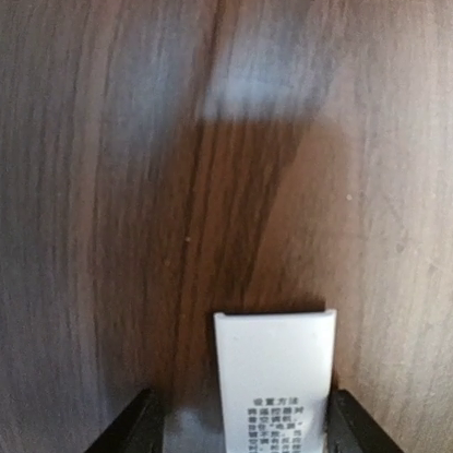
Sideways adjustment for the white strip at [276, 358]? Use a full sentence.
The side offset from the fingertips to the white strip at [276, 358] works out to 0.8 centimeters right.

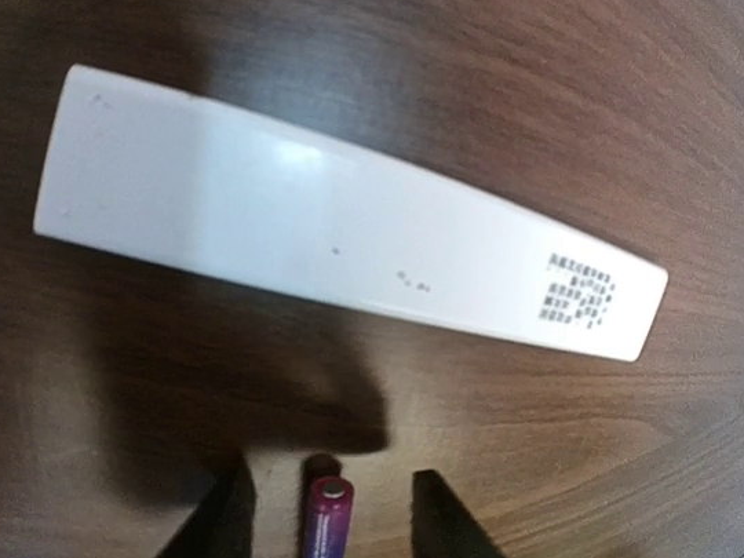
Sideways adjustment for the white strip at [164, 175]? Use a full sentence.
The side offset from the fingertips to the white strip at [164, 175] works out to 2.8 centimeters left.

